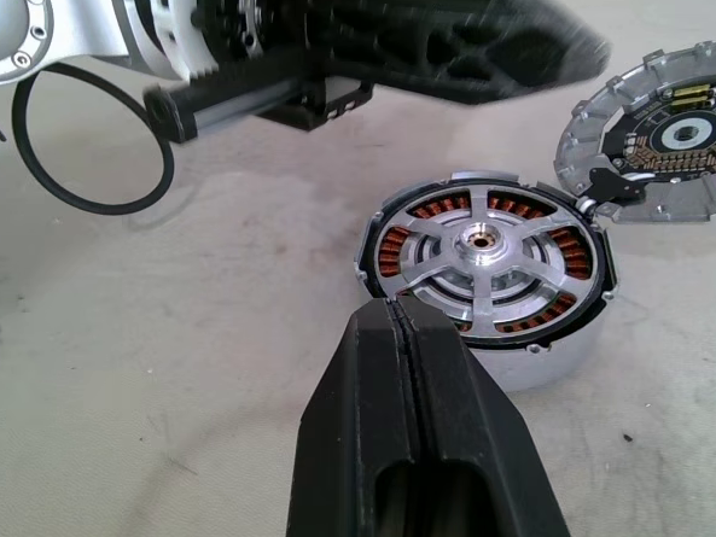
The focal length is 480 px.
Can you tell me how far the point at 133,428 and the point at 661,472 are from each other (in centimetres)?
17.5

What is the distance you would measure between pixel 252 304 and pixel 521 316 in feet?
0.36

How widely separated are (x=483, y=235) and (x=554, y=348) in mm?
48

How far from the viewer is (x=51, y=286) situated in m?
0.23

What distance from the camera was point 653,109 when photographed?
0.19 meters

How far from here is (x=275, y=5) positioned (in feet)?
0.44

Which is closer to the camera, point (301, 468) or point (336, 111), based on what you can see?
point (301, 468)

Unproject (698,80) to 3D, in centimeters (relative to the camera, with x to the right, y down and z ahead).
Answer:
(13.3, -7.4, 18.7)

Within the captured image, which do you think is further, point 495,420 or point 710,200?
point 710,200

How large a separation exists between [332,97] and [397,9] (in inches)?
1.34

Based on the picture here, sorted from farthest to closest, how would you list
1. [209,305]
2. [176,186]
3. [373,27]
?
[176,186], [209,305], [373,27]

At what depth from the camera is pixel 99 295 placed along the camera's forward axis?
221mm

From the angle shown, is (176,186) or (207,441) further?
(176,186)

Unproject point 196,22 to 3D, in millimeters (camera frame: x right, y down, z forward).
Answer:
(-46, -71, 135)

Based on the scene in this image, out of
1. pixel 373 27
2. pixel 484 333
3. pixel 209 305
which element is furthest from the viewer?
pixel 209 305

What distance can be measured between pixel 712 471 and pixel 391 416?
0.13 meters

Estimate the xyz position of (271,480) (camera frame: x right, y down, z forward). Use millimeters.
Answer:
(-28, 69, 152)

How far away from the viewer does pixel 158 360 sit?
190 mm

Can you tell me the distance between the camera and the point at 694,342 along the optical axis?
0.17 meters

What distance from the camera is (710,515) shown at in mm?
133

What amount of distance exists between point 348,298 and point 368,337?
0.12 metres

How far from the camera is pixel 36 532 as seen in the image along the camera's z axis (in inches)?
5.92

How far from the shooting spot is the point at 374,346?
7.4 cm
